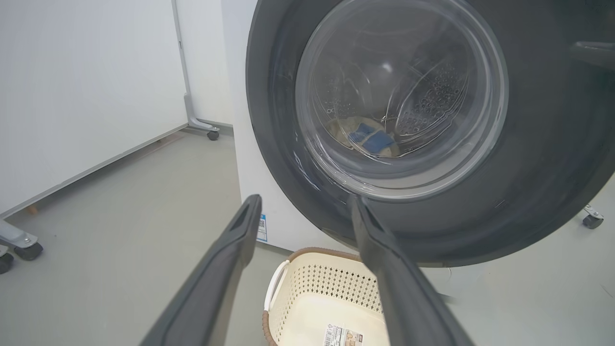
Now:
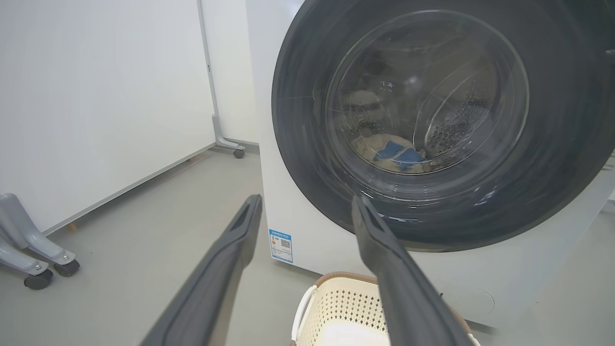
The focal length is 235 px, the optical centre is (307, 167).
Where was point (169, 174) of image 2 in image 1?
[138, 155]
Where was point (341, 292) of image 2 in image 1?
[313, 267]
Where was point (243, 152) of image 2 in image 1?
[217, 133]
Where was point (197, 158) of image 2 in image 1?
[169, 139]
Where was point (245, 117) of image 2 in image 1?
[220, 97]
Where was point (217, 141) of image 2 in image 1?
[189, 122]
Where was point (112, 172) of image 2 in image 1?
[75, 152]
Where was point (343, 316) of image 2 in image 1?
[314, 289]
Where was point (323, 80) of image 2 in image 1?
[297, 59]
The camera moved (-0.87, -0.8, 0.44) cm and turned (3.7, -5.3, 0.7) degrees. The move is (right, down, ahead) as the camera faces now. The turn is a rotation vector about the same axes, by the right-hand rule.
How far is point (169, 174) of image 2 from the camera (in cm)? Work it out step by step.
Same point in image 1: (138, 155)
Lens distortion: small
Without the rotation = (138, 155) rotated by (-3.7, 5.3, -0.7) degrees = (169, 172)
Disparity in y = 172 - 174 = -2 px, too small to triangulate
Depth by eye ≈ 120.0 cm
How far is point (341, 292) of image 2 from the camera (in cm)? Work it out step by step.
Same point in image 1: (313, 267)
Lens distortion: small
Without the rotation = (313, 267) rotated by (-3.7, 5.3, -0.7) degrees = (337, 286)
Disparity in y = 286 - 292 = -6 px, too small to triangulate
Depth by eye ≈ 51.1 cm
